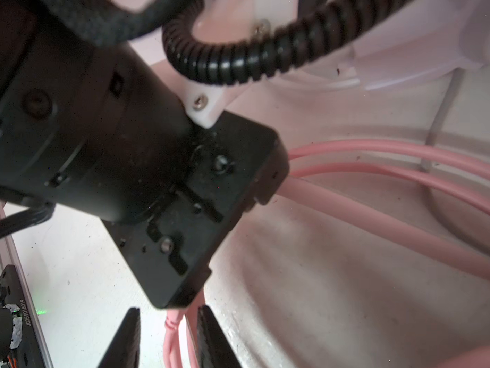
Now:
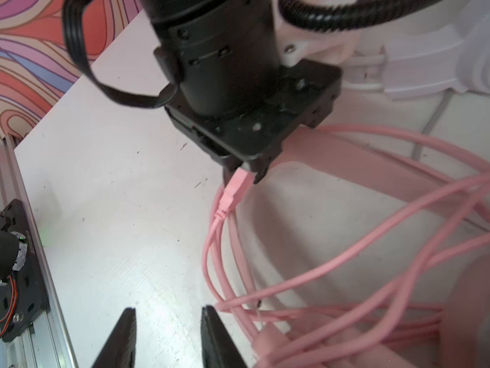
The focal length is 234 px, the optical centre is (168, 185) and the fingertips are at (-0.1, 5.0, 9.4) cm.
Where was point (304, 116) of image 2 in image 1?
[239, 208]
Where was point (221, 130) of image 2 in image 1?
[126, 243]
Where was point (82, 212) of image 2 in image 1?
[67, 274]
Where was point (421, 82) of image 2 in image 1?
[414, 70]
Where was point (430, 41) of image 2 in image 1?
[413, 19]
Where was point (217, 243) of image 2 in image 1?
[176, 347]
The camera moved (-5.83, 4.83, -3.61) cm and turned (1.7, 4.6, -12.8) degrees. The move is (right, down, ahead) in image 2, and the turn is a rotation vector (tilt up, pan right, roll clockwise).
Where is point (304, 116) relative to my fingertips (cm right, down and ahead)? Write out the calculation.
Same point in image 1: (239, 208)
Lens distortion: small
Without the rotation = (239, 208) rotated by (-1.7, -4.6, 12.8) degrees = (212, 227)
Parallax in y = 227 - 116 = 111 px
Pixels from centre = 227 - 185 = 42 px
Depth = (focal length · move down - pixels from centre · move ahead) / parallax = (234 · 4.83 - 42 · (-3.61)) / 111 = (1130.22 - (-151.62)) / 111 = 1281.84 / 111 = 11.5 cm
Right of the camera ≈ 6.7 cm
Down from the camera ≈ -3.2 cm
Offset = (right, down, depth) - fingertips = (6.7, -3.2, 11.5) - (-0.1, 5.0, 9.4) = (6.8, -8.2, 2.1) cm
Is that point where the fingertips would close? no
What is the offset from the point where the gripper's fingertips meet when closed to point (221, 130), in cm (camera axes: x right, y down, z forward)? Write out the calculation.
Same point in image 1: (126, 243)
Lens distortion: small
Without the rotation = (126, 243) rotated by (-1.7, -4.6, 12.8) degrees = (93, 238)
Parallax in x = 93 - 221 = -128 px
Pixels from centre = 93 - 168 = -75 px
Depth = (focal length · move right - pixels from centre · move ahead) / parallax = (234 · (-5.83) - (-75) · (-3.61)) / (-128) = (-1364.22 - 270.75) / (-128) = -1634.97 / (-128) = 12.8 cm
Right of the camera ≈ 2.9 cm
Down from the camera ≈ -2.8 cm
Offset = (right, down, depth) - fingertips = (2.9, -2.8, 12.8) - (-0.1, 5.0, 9.4) = (3.0, -7.8, 3.4) cm
Is that point where the fingertips would close? no
